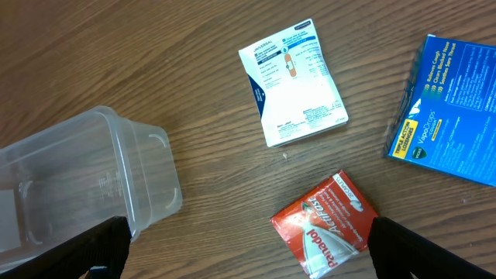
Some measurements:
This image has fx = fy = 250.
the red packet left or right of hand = right
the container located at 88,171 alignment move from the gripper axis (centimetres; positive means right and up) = (-23, -13)
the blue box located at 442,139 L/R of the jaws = right
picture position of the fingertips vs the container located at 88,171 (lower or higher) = lower
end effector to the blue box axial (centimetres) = 12
